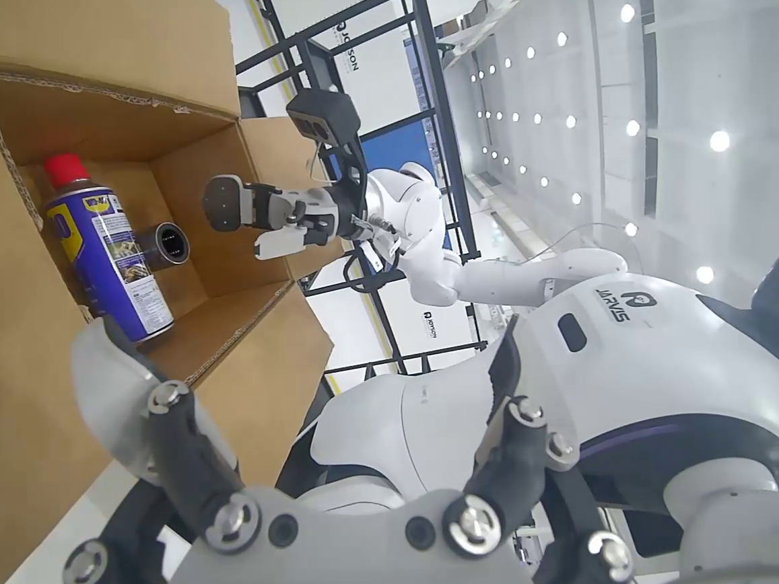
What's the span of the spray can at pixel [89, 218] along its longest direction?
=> It comes to about 19.4 cm.
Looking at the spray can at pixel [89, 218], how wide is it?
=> The spray can at pixel [89, 218]: about 6.3 cm.
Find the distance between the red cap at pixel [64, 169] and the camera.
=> The camera is 29.1 cm from the red cap at pixel [64, 169].
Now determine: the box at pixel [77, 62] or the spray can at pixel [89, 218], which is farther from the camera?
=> The spray can is further away.
